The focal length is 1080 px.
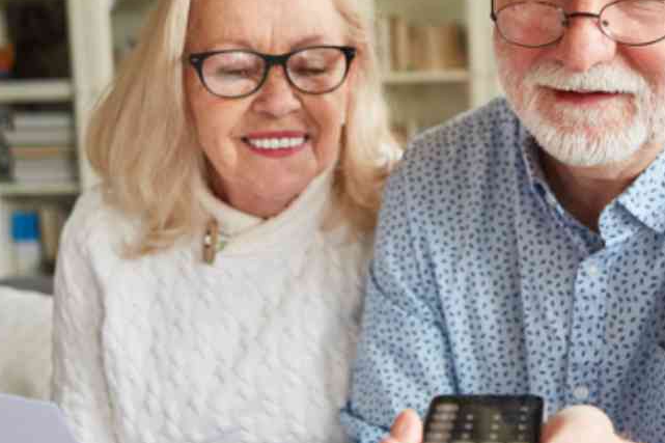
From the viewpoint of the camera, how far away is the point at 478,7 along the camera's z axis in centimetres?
372

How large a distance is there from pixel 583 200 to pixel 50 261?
3472 mm

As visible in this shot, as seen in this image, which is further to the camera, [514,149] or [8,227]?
[8,227]

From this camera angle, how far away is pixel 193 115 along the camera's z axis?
4.36 ft

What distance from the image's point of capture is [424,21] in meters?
3.85

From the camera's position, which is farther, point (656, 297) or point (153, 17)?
point (153, 17)

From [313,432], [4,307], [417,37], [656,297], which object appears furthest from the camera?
[417,37]

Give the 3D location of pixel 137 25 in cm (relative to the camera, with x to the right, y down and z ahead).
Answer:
(-73, -74, 412)

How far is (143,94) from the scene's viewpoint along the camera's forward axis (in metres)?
1.33

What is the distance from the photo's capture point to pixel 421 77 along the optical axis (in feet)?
12.4

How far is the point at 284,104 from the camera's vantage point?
1.26m

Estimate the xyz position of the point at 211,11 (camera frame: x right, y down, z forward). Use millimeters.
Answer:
(-142, -247, 1278)

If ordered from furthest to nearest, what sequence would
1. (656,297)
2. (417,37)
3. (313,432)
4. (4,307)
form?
1. (417,37)
2. (4,307)
3. (313,432)
4. (656,297)

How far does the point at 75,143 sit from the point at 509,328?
3.26m

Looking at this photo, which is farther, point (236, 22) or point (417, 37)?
point (417, 37)

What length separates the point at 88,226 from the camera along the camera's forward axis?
4.36ft

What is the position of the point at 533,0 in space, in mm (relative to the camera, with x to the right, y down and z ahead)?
(190, -208, 1005)

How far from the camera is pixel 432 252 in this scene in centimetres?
114

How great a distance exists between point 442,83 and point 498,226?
2.78m

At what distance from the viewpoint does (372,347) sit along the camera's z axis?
1145 millimetres

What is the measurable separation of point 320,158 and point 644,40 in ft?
1.49

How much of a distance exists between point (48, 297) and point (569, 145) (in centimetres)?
125

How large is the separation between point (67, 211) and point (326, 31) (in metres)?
3.11
